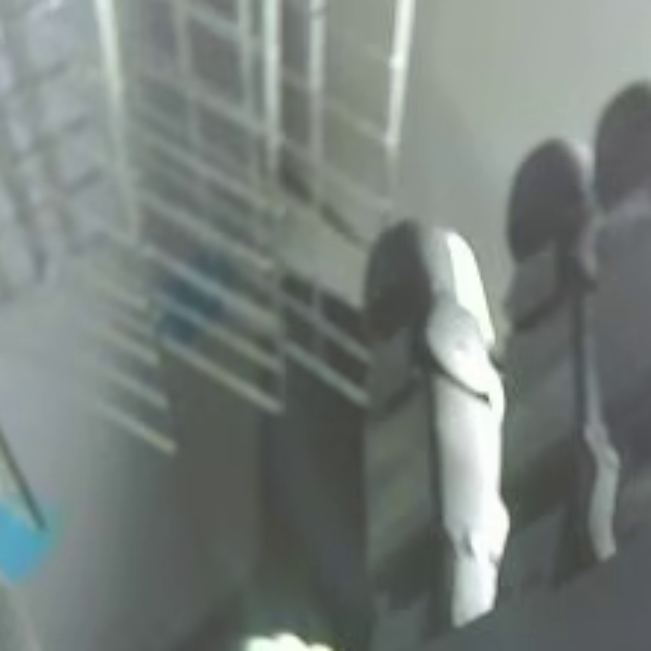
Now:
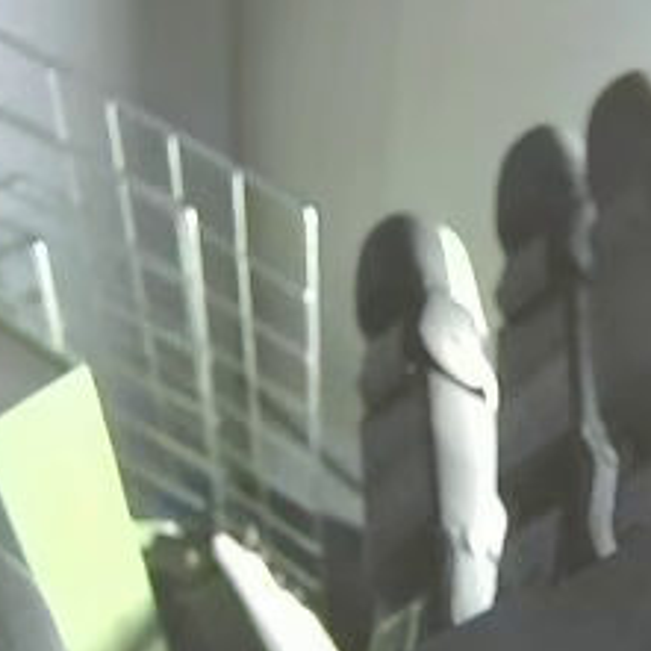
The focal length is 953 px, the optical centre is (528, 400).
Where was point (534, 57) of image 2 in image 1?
out of view
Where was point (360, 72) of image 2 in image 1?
out of view
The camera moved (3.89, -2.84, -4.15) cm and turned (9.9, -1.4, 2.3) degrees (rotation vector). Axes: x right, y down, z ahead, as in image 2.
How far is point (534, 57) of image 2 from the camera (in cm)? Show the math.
Same point in image 1: out of view, so can't triangulate
Depth ≈ 39.1 cm
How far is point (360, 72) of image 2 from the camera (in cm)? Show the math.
Same point in image 1: out of view, so can't triangulate
Depth ≈ 41.4 cm
